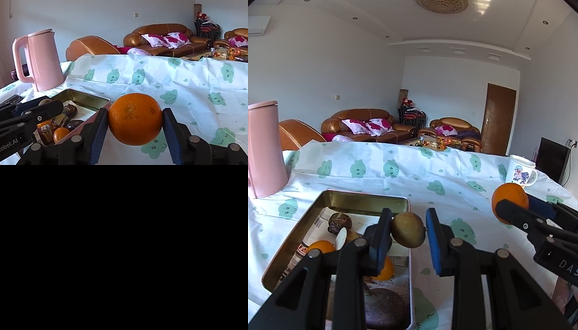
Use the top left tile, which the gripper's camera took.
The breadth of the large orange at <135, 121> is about 4.3 centimeters.
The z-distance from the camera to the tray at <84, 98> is 32.6 centimeters.
